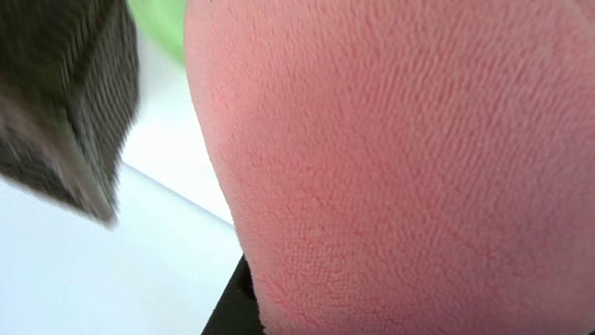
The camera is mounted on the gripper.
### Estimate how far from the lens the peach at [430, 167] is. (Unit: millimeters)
51

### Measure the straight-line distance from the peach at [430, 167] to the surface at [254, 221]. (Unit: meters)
0.026

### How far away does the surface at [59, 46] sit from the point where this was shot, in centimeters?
17.5

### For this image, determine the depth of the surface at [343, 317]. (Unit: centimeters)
6.1

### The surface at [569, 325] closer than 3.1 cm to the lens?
No.

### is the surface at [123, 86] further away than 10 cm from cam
Yes.

